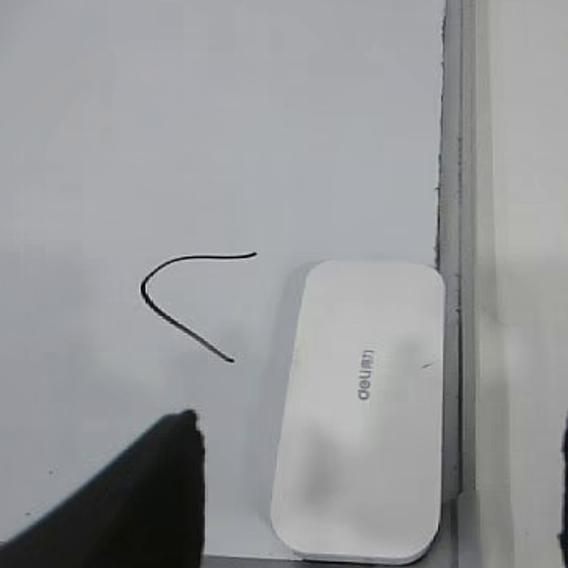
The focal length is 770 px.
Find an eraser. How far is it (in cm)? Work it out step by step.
Position in the image: (360, 409)
Endpoints: (283, 410), (442, 414)
Size in the image = sqrt((442 - 283)^2 + (414 - 410)^2) = 159 px
Real size: about 6.2 cm
Distance from the camera = focal length * real size / size in the image = 770 * 6.2 / 159 = 30.0 cm
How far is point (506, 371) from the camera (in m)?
0.342
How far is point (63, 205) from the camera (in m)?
0.396
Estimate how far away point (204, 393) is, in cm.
33.5
